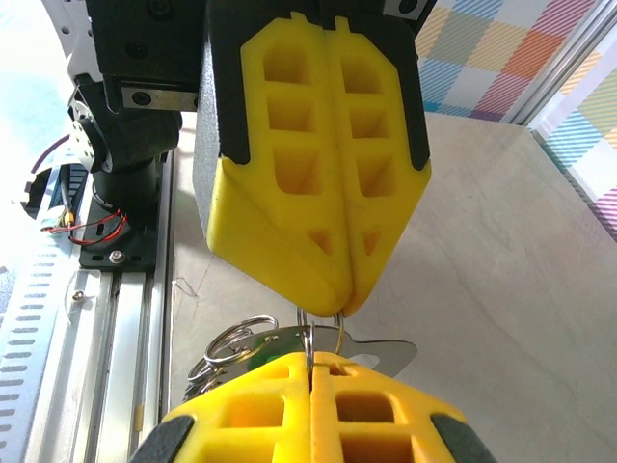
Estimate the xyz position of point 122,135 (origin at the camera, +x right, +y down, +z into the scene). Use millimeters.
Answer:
(-153, -82, 318)

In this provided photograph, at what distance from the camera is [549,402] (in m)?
0.412

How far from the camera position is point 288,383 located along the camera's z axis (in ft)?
0.246

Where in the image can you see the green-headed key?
(381, 349)

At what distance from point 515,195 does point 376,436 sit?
68.4 cm

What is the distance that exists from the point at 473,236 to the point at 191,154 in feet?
1.349

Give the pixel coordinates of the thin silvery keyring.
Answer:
(307, 333)

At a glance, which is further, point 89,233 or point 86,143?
point 89,233

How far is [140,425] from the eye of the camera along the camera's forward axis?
11.86 inches

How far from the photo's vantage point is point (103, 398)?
0.306 meters

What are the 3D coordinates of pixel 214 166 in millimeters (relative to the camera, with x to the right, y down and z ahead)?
(-18, -13, 76)

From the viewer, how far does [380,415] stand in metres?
0.072

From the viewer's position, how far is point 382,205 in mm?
82

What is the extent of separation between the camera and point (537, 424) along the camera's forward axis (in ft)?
1.288

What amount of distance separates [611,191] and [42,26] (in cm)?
98.5

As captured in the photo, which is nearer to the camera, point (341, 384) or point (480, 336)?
point (341, 384)

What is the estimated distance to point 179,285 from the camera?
381 millimetres

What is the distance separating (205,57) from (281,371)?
7.0 centimetres

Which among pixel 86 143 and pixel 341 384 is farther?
pixel 86 143
